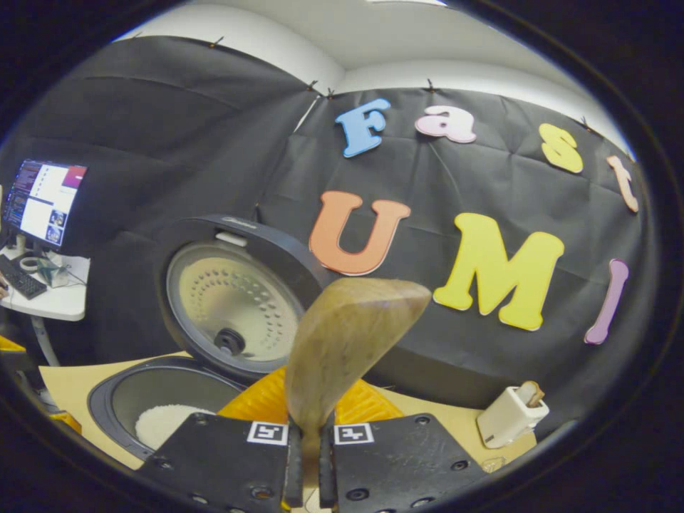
Comparing how far the spoon at <347, 342> and pixel <323, 130> are from the camera, the nearer is the spoon at <347, 342>.
Seen from the camera, pixel <332, 338> lies at a depth of 6.7 centimetres.
The depth at pixel <427, 334> is 62.0 centimetres.
Comparing pixel <247, 186> and pixel <495, 178>, the more distant object is pixel <247, 186>.
Pixel <178, 151> sits 63.4 centimetres from the camera.
The depth at pixel <265, 189> is 98.5 centimetres.
The distance of pixel <332, 338> from the spoon at <347, 342> is about 0.5 centimetres.
